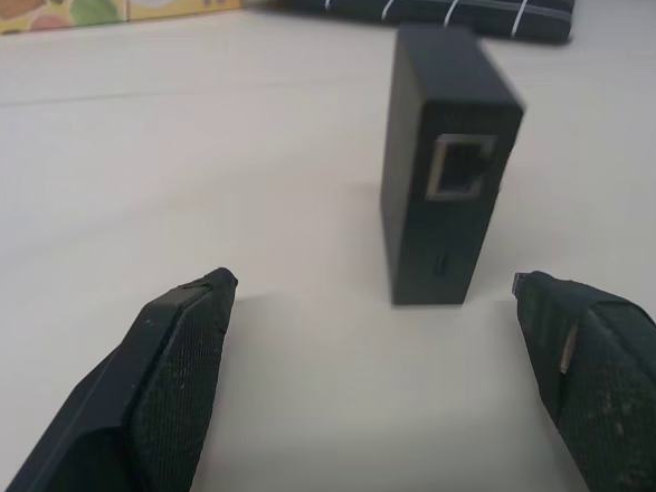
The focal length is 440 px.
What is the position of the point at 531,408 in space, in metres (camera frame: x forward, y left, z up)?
(0.094, -0.044, -0.036)

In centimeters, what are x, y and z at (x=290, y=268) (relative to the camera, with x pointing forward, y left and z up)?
(12.7, 1.1, -0.7)

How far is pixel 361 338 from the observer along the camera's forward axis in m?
0.110

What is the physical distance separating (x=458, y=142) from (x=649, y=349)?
0.150 feet

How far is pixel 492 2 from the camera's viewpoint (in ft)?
0.863

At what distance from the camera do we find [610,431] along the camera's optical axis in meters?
0.063

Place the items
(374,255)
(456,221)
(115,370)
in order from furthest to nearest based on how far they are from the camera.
1. (374,255)
2. (456,221)
3. (115,370)

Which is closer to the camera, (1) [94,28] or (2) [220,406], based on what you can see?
(2) [220,406]

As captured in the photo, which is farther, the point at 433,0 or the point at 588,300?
the point at 433,0

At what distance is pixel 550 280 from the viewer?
3.58 inches

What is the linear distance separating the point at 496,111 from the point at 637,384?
0.161 feet

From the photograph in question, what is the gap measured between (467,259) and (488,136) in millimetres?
31

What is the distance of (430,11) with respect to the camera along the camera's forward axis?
0.271m

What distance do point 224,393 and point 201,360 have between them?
0.022 m

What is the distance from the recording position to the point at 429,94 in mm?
80

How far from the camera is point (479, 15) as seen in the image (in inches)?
10.30

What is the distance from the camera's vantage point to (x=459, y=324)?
11.2 centimetres

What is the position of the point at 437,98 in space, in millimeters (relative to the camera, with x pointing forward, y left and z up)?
(79, -20, 26)

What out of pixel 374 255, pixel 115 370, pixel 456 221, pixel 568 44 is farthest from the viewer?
pixel 568 44

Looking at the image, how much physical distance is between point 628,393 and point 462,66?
66 mm

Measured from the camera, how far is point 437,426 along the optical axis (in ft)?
0.306

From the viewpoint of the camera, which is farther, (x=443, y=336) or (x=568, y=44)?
(x=568, y=44)

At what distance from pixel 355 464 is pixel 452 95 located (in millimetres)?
73
